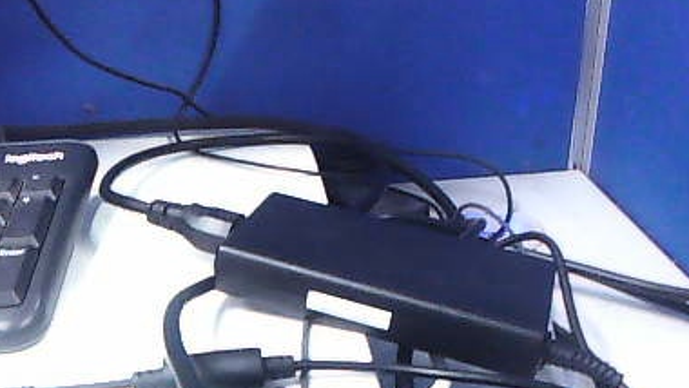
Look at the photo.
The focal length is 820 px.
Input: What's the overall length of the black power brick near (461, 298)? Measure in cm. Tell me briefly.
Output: I'd put the black power brick near (461, 298) at 12.8 cm.
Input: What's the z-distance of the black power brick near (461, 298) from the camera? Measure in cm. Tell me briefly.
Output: Close to 31.1 cm.
